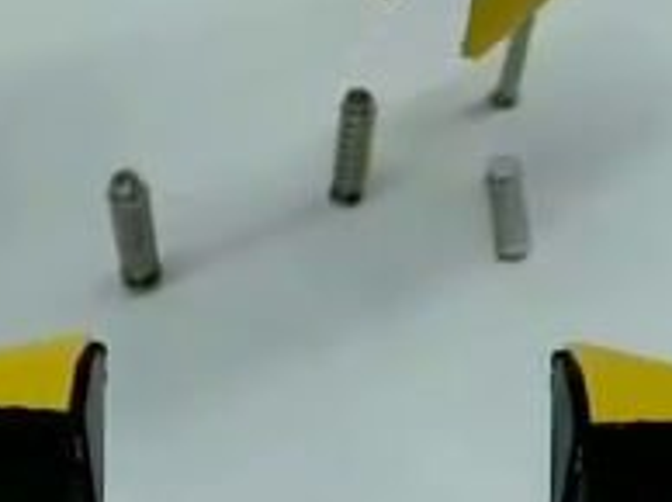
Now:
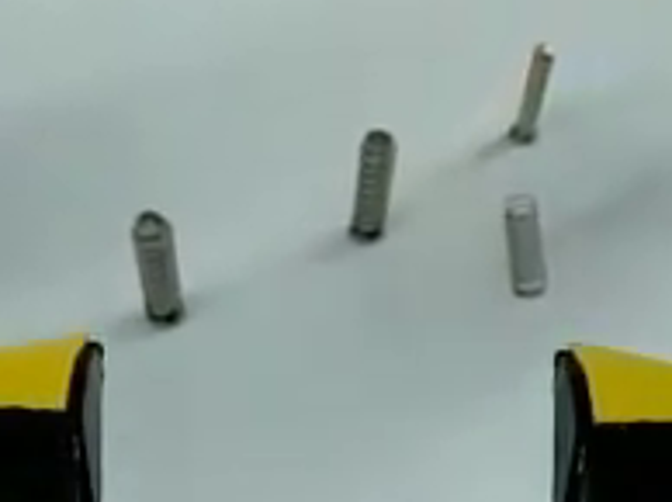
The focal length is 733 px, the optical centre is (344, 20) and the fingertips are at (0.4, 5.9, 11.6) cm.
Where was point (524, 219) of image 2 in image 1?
[507, 183]
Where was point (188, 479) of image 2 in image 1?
[177, 450]
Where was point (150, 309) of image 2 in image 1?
[127, 273]
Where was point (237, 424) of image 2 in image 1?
[219, 391]
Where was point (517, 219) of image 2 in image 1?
[500, 183]
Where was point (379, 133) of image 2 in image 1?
[359, 92]
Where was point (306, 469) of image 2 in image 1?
[290, 438]
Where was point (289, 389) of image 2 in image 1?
[271, 355]
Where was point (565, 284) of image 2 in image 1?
[549, 249]
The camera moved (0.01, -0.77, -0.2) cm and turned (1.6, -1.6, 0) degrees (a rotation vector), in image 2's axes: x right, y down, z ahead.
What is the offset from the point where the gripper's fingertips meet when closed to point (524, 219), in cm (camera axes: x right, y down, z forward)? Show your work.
Same point in image 1: (507, 183)
Lens distortion: too large to triangulate
Estimated depth ≈ 32.6 cm
Right of the camera ≈ 8.4 cm
Down from the camera ≈ 9.3 cm
From the fingertips = (right, down, depth) - fingertips = (8.4, 9.3, 32.6) - (0.4, 5.9, 11.6) = (8.0, 3.4, 21.0) cm
Between the fingers? no
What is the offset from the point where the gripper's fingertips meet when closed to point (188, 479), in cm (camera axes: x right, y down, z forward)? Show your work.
Same point in image 1: (177, 450)
Lens distortion: too large to triangulate
Estimated depth ≈ 21.7 cm
Right of the camera ≈ -5.5 cm
Down from the camera ≈ 16.1 cm
From the fingertips = (right, down, depth) - fingertips = (-5.5, 16.1, 21.7) - (0.4, 5.9, 11.6) = (-5.9, 10.2, 10.1) cm
Between the fingers? no
